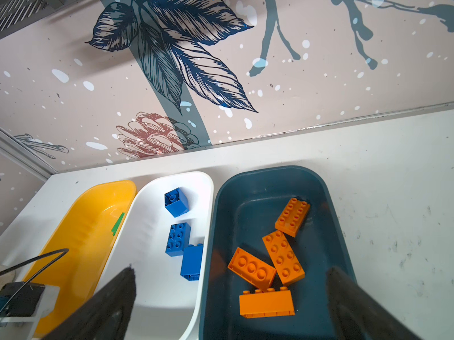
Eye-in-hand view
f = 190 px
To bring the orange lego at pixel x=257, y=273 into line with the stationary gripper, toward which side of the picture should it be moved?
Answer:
Left
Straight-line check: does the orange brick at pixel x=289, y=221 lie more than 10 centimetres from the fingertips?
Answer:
Yes
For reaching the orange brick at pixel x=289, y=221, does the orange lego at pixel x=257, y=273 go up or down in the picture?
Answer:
Up
